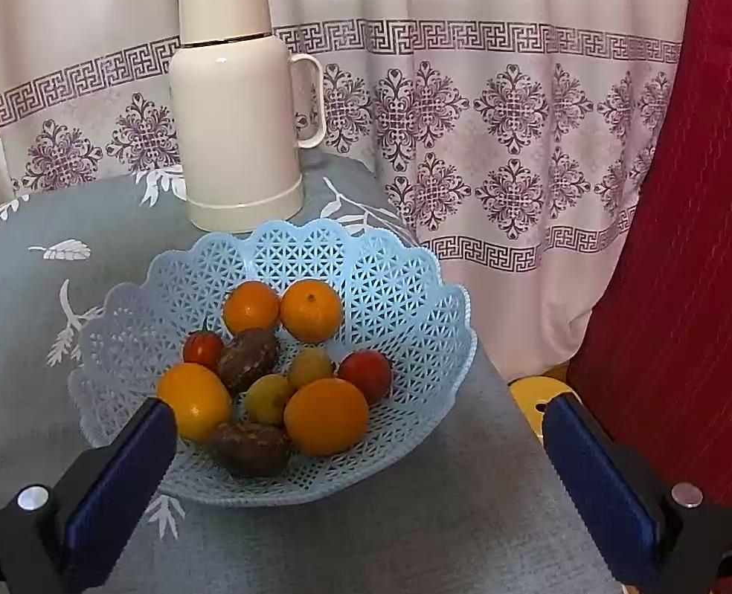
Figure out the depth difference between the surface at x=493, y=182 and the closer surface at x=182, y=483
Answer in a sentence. The surface at x=493, y=182 is 58.9 centimetres farther back.
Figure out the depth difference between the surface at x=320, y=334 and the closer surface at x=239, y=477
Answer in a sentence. The surface at x=320, y=334 is 8.0 centimetres farther back.
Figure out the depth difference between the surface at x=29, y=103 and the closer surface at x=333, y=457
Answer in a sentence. The surface at x=29, y=103 is 27.9 centimetres farther back.
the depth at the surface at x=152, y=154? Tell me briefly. 61.2 centimetres or so.
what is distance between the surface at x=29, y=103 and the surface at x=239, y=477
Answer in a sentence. They're about 64.3 centimetres apart.
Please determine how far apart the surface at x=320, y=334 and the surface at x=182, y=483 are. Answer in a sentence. It's about 13.0 centimetres.
